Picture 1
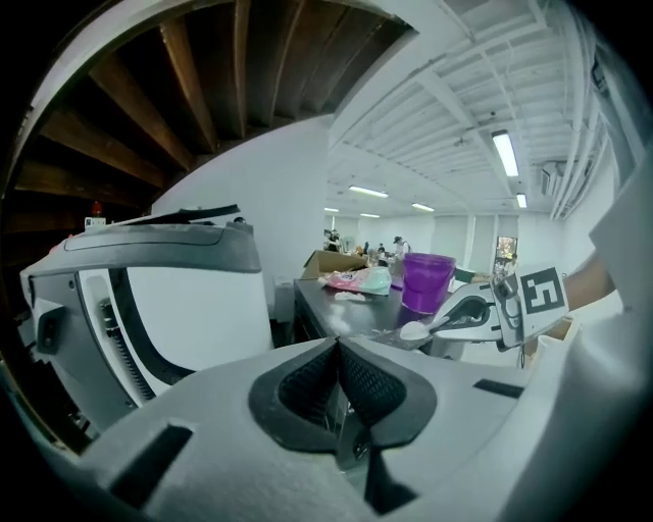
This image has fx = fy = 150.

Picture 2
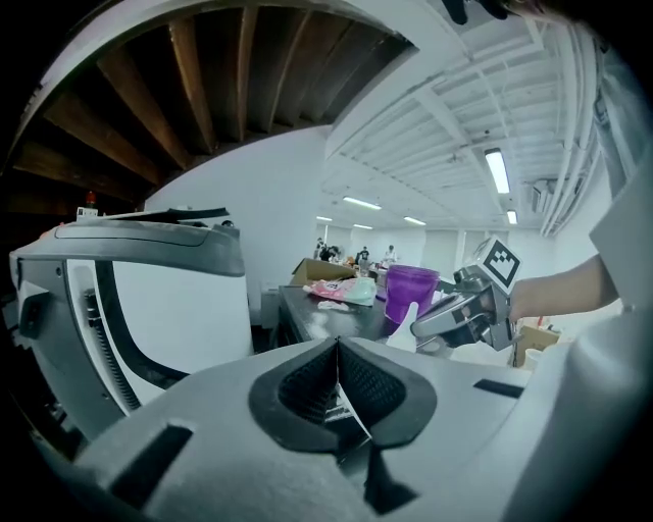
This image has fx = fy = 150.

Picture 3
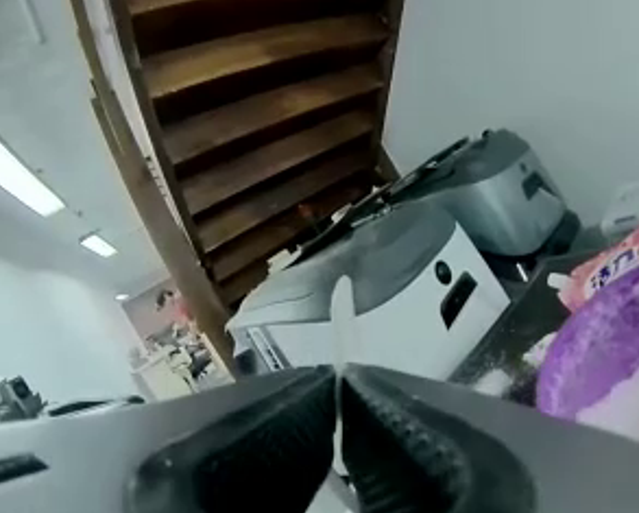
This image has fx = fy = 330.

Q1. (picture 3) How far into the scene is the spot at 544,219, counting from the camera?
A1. 3 ft

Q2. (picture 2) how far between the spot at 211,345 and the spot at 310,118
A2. 7 ft

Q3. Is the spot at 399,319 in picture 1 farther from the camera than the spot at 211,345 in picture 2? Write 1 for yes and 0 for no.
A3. 1

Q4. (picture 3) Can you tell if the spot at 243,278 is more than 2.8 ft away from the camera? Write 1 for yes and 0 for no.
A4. 1

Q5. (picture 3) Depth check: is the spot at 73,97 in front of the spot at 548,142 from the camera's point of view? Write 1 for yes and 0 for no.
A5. 0

